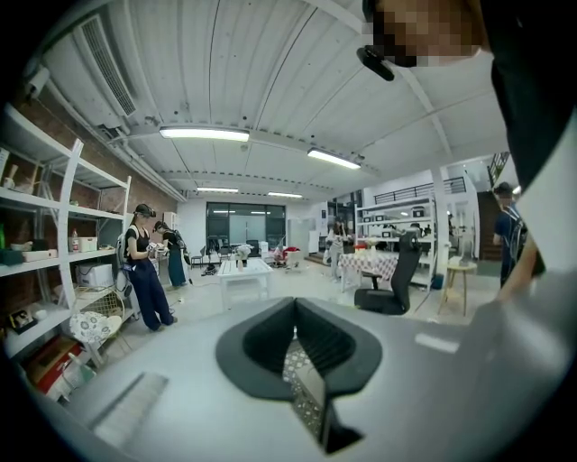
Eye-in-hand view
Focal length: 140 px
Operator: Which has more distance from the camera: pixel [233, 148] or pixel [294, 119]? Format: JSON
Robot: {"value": "pixel [233, 148]"}
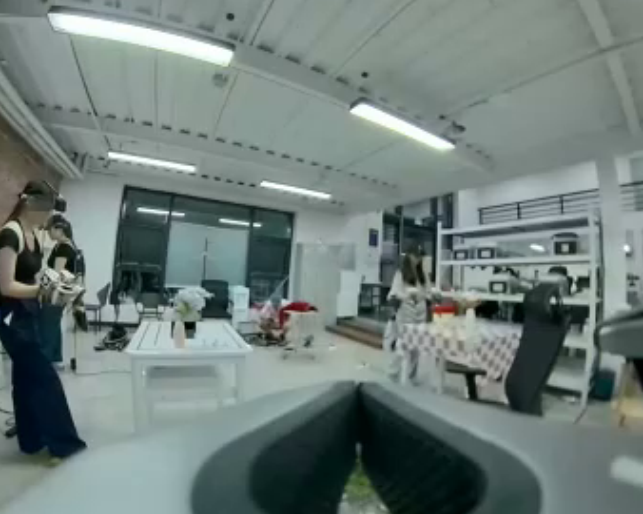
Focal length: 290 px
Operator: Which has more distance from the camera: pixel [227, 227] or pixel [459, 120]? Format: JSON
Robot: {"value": "pixel [227, 227]"}
